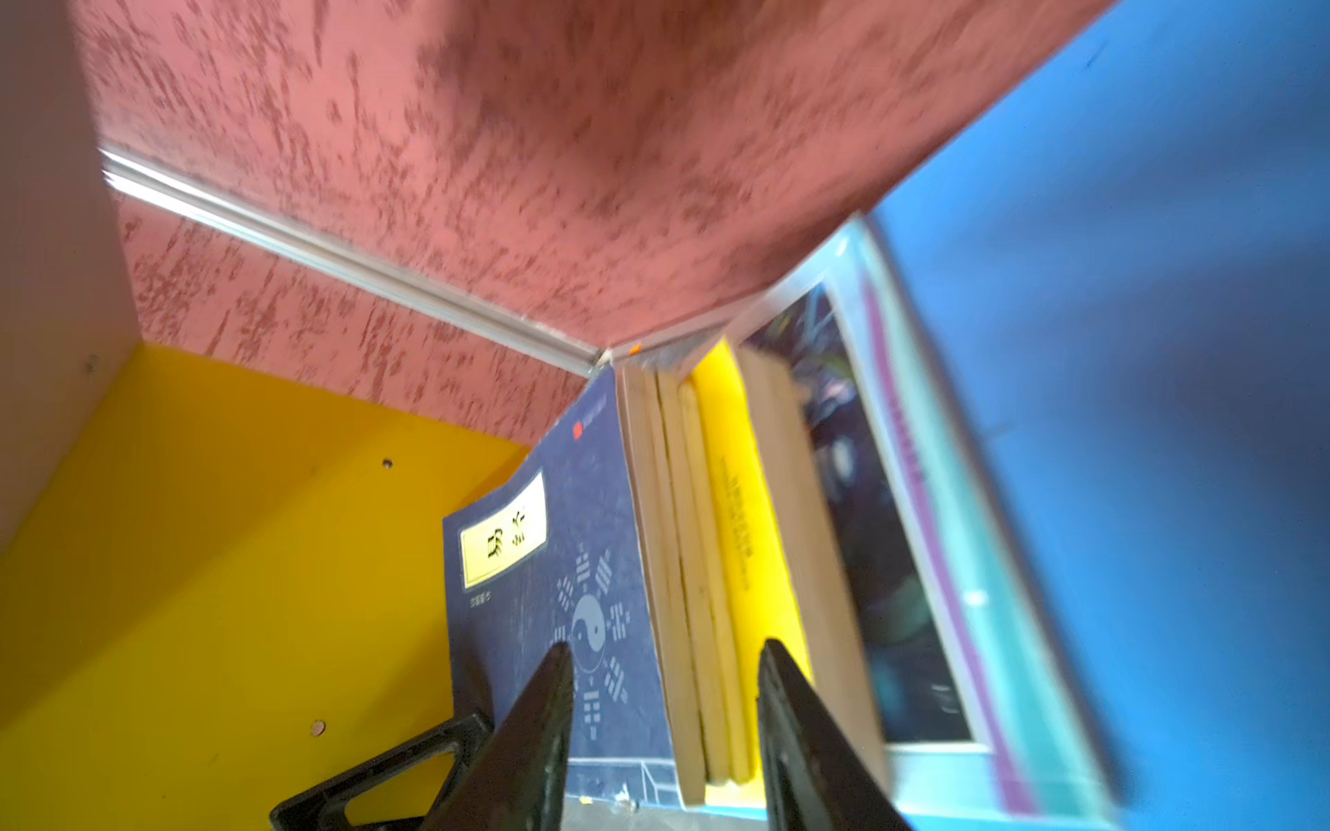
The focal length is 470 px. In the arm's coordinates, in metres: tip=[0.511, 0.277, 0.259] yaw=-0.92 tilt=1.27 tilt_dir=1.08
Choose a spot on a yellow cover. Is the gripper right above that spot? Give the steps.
Yellow cover: pixel (742, 518)
Going straight down, the gripper lands at: (894, 688)
Offset right in the image ~ -0.022 m
Offset up in the image ~ 0.049 m
Image right, in the arm's axes = (cos(yaw), sin(yaw)) = (cos(-0.92), sin(-0.92)) = (0.606, -0.796)
Image up, in the arm's axes = (-sin(yaw), cos(yaw)) = (0.796, 0.606)
Move = offset right * image right + offset up * image up = -0.022 * (0.606, -0.796) + 0.049 * (0.796, 0.606) = (0.026, 0.047) m
Goal = tip + move = (0.511, 0.277) + (0.026, 0.047) = (0.537, 0.324) m
Distance to move = sqrt(0.026**2 + 0.047**2) = 0.054 m
Lined up (within 0.02 m)? 0.054 >= 0.02, so no
